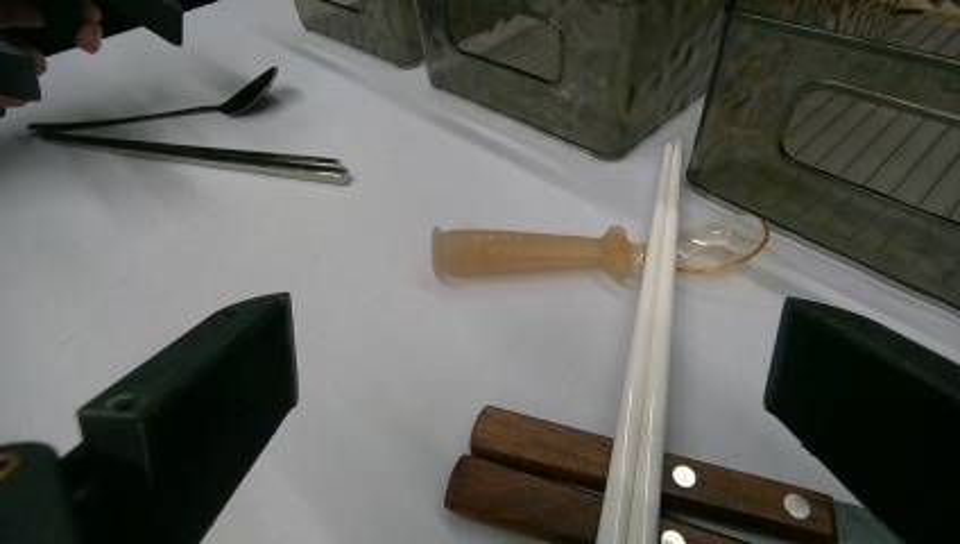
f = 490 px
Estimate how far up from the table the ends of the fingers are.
0.064 metres
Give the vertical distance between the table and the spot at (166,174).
0.000 metres
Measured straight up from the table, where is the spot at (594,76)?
0.042 metres
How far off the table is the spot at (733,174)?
0.017 metres
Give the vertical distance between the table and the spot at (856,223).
0.018 metres
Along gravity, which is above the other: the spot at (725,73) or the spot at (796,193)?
The spot at (725,73)
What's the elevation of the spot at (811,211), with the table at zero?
0.015 metres
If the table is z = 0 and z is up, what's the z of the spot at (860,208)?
0.025 metres
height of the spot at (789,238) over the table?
0.000 metres
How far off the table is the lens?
0.151 metres
